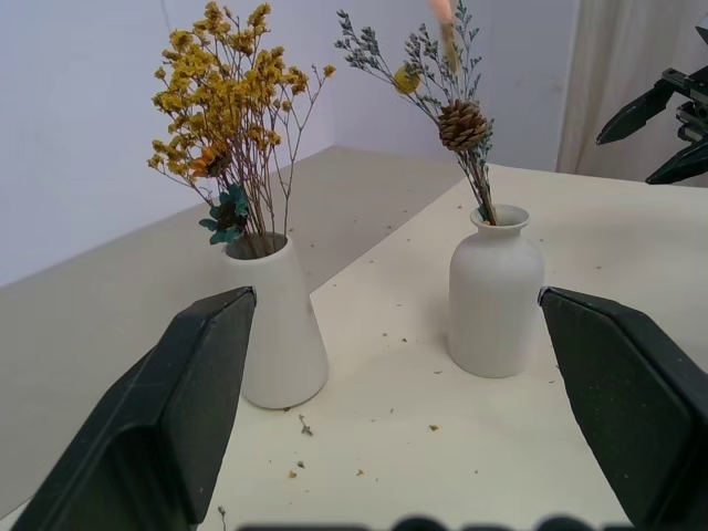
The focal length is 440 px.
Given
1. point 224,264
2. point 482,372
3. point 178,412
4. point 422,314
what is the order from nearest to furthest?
point 178,412 → point 224,264 → point 482,372 → point 422,314

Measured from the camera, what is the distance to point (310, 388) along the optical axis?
0.37 metres

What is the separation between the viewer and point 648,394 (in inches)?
2.61

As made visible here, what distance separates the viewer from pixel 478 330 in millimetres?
355

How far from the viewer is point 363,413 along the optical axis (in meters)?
0.36

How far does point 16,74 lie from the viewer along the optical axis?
0.53 m

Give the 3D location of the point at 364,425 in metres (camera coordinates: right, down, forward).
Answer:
(0.009, 0.124, 0.346)

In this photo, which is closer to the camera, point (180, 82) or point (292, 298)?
point (180, 82)

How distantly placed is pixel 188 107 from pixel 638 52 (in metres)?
1.53

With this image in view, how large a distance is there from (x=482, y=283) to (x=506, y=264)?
0.073 ft

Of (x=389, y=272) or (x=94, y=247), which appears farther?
(x=94, y=247)

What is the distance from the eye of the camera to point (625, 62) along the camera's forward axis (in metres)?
1.33

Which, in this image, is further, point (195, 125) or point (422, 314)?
point (422, 314)

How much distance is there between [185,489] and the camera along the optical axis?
0.214 ft

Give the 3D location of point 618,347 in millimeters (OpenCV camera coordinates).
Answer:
(45, 13, 73)

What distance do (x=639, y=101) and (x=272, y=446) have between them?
1.437 feet

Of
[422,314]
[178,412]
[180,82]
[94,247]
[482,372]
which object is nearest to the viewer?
[178,412]

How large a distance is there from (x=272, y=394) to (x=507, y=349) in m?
0.20

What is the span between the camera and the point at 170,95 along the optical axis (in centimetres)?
26.1

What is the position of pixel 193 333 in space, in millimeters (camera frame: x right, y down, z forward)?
(-27, 11, 74)

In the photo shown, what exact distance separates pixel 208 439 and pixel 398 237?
21.92 inches

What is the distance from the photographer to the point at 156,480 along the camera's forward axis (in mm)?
63

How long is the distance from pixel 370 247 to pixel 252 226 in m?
0.29
